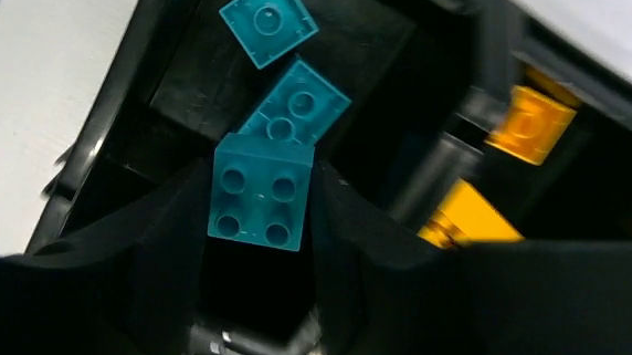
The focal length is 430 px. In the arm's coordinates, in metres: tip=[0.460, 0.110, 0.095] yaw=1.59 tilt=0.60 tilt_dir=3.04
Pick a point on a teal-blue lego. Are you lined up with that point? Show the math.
Teal-blue lego: at (262, 174)
Where the gripper would land if it went straight down: (258, 169)
Gap right in the picture ≈ 0.001 m
Gap up in the picture ≈ 0.003 m
Picture right, in the arm's axes = (cos(yaw), sin(yaw)) = (cos(1.59), sin(1.59)) = (-0.019, 1.000)
Picture up, in the arm's axes = (-sin(yaw), cos(yaw)) = (-1.000, -0.019)
Move = gap right × picture right + gap up × picture up = 0.001 × (-0.019, 1.000) + 0.003 × (-1.000, -0.019) = (-0.003, 0.001) m
New position = tip + move = (0.460, 0.110) + (-0.003, 0.001) = (0.457, 0.111) m
Distance to move = √((-0.003)² + 0.001²) = 0.003 m
Lined up (within 0.02 m)? 0.003 < 0.02, so yes
